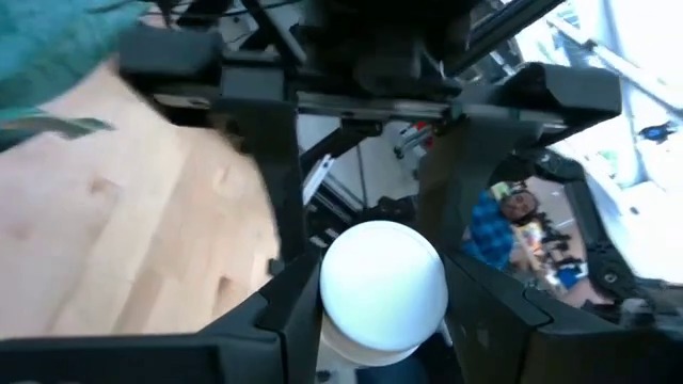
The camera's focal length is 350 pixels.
The point at (117, 82) sits 0.5m from the camera.
The range from the camera to the point at (647, 211) is 3.7m.
The distance separating the point at (661, 189) and the point at (117, 82) is roughly 4.9m.
Depth-wise, of the point at (506, 29) and the point at (658, 162), the nearer is the point at (506, 29).
The distance from the point at (660, 159) to the point at (290, 244) is 4.9m.
Measured from the camera, the point at (661, 189) is 3.7m away.
The distance from the camera to the point at (660, 159) is 3.7m.
